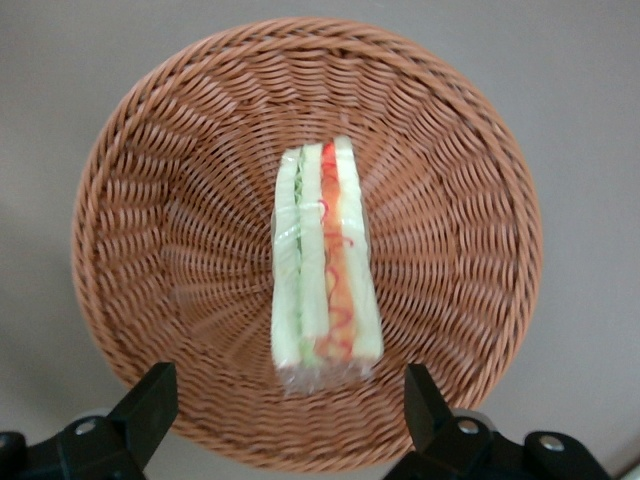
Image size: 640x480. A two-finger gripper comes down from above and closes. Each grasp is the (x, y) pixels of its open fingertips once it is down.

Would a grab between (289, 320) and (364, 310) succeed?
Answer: No

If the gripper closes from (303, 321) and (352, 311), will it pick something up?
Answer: No

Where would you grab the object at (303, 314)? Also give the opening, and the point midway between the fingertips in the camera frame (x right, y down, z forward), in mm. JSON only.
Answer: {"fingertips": [[256, 304], [392, 285]], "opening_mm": 69, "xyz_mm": [0, 25, 194]}

